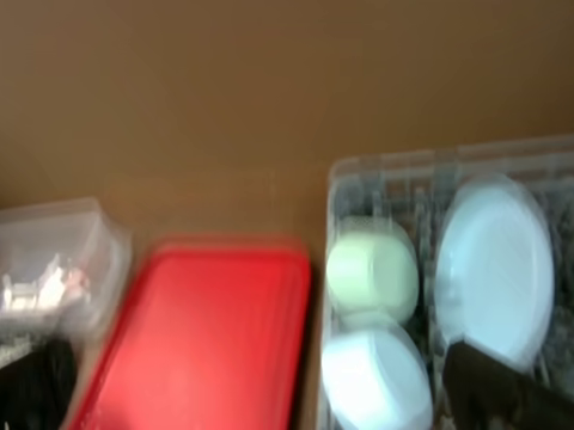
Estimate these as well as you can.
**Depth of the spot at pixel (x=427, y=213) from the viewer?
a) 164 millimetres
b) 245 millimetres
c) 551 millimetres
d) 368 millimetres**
c

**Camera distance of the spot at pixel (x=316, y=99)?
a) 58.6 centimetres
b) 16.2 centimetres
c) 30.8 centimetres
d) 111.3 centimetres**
a

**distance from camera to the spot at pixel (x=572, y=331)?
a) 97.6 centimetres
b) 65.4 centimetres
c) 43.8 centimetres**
c

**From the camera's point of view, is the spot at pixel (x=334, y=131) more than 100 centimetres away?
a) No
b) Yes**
a

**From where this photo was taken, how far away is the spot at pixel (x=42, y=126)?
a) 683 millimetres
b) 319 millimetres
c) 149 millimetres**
a

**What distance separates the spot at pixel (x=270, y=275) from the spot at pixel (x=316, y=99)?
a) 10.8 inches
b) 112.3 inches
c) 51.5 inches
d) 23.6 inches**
a

